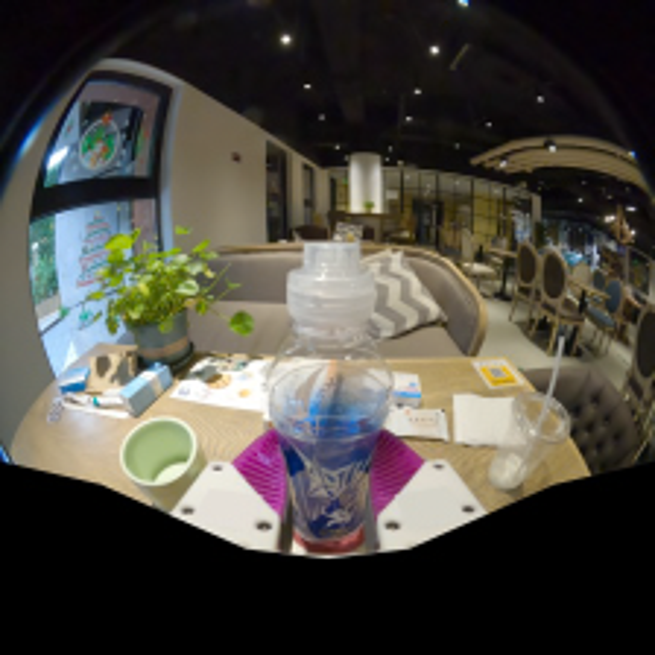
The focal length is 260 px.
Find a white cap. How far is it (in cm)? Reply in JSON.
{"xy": [331, 288], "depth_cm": 8.8}
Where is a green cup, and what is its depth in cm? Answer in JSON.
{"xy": [162, 454], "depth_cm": 23.8}
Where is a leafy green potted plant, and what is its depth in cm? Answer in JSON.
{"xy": [150, 290], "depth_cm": 36.6}
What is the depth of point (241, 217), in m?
2.621
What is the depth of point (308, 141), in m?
4.132
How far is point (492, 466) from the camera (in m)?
0.233
